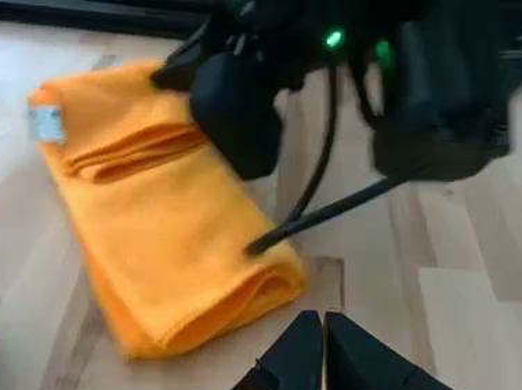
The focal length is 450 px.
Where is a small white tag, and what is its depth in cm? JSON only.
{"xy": [46, 115], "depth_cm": 28.7}
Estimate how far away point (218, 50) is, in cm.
26.6
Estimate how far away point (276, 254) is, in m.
0.233
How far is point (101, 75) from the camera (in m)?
0.301
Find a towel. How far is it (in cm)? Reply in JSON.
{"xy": [165, 215], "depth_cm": 26.2}
